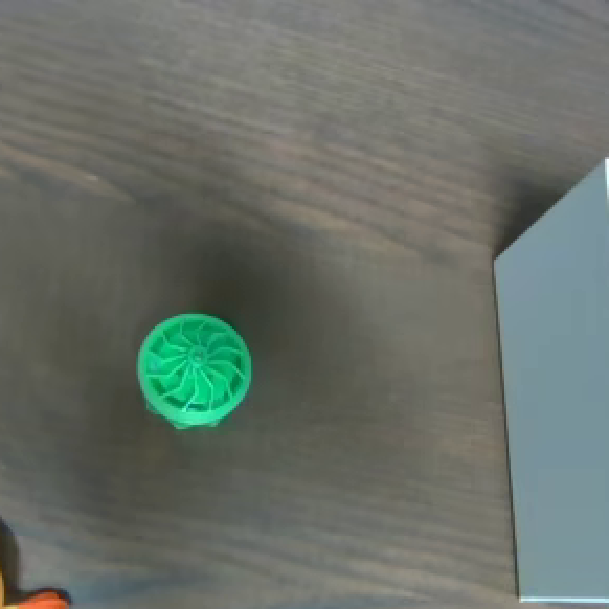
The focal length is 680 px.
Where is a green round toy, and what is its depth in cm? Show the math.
Position in the image: (193, 352)
Endpoints: (139, 371), (250, 371)
Apparent span = 250 − 139 = 111 px
Actual span ≈ 5.0 cm
Distance = focal length × actual span / apparent span = 680 × 5.0 / 111 = 30.6 cm
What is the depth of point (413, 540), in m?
0.33
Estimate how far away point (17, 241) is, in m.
0.34
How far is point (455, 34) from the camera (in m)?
0.44
